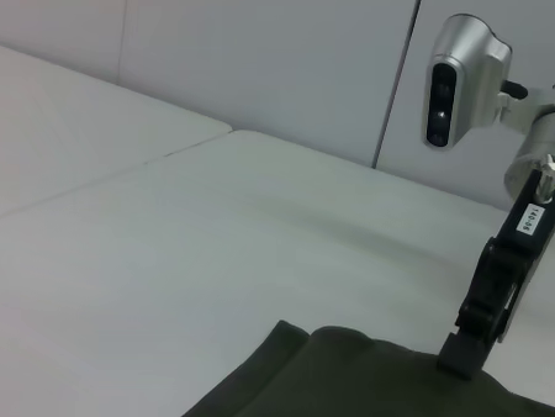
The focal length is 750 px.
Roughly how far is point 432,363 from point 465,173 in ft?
1.370

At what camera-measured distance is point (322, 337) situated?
0.517 meters

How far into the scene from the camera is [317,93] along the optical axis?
3.068ft

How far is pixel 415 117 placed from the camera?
88.9 cm

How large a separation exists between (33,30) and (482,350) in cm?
83.8

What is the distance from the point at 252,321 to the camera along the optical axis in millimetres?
528

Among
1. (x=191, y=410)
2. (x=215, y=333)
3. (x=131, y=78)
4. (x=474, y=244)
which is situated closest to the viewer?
(x=191, y=410)

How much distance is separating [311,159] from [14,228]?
1.359 ft

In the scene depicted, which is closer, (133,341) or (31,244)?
(133,341)

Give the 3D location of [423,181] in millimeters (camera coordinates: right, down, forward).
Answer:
(174, -31, 907)

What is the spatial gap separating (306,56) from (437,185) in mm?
223

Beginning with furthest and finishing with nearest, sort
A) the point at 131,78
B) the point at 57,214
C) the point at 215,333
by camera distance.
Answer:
the point at 131,78, the point at 57,214, the point at 215,333

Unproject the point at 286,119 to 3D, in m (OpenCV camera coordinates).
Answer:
(0.012, -0.114, 0.962)

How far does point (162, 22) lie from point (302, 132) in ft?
0.786

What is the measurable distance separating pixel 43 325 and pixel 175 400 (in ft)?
0.345

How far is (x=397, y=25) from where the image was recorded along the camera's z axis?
87.2cm

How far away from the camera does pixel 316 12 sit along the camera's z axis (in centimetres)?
90.7

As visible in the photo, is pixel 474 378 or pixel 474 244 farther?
pixel 474 244

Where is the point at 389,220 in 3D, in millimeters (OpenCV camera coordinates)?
(113, 12, 769)

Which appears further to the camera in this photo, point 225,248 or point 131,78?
point 131,78

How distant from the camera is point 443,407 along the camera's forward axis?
0.473 meters

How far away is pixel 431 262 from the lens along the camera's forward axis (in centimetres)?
68.9

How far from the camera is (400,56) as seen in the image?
2.891ft
